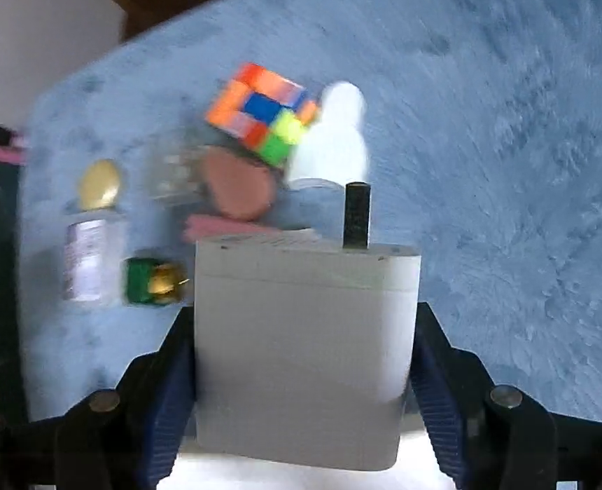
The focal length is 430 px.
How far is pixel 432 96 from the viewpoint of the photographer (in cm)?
29.8

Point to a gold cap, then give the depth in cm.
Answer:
(153,282), 32.0 cm

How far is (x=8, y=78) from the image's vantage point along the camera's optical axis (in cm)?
82.5

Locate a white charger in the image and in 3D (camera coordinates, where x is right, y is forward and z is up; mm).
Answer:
[304,338], at (1, 95, -21)

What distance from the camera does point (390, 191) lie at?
29.8 centimetres

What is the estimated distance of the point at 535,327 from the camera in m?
0.249

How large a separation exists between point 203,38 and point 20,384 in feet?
1.715

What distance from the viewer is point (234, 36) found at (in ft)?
1.219

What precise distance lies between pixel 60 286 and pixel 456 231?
0.370 m

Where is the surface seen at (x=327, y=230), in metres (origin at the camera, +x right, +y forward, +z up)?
(0.019, 0.308, 0.010)

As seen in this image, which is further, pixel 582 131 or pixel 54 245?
pixel 54 245

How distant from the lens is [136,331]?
350mm

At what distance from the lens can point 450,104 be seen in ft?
0.960

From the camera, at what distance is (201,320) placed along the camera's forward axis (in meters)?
0.099

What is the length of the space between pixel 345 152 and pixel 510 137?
0.393 feet

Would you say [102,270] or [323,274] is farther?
[102,270]

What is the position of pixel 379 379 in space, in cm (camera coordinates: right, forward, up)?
(1.8, 9.5, -3.1)

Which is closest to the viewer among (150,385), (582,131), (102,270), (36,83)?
(150,385)

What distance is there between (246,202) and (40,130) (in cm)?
32.9
